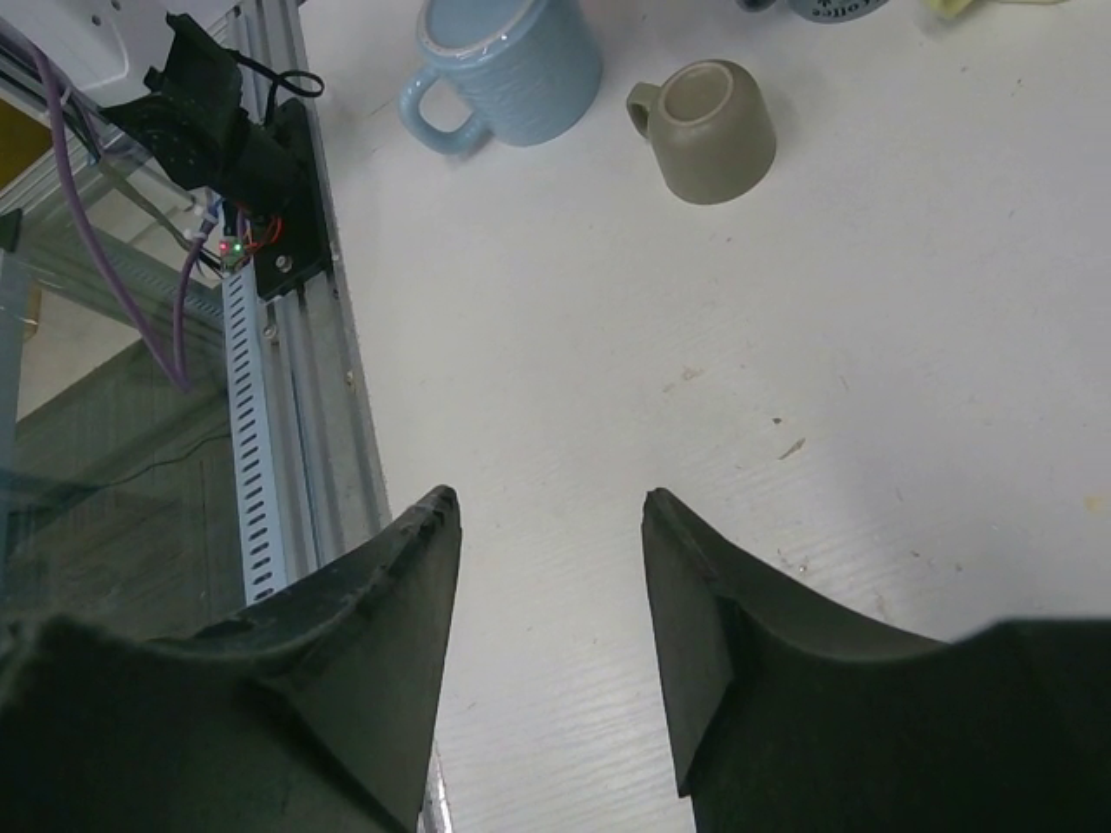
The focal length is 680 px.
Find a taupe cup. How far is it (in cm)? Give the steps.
Location: (703, 122)
Edges: (682, 69), (729, 198)
Size in the image = sqrt((729 - 682)^2 + (198 - 69)^2) = 137 px
True size: about 7.3 cm
Depth = focal length * true size / size in the image = 680 * 7.3 / 137 = 36.2 cm
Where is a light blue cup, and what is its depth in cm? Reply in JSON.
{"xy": [518, 59], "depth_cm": 39.6}
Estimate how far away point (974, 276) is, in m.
0.316
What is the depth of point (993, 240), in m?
0.317
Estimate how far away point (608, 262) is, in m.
0.409
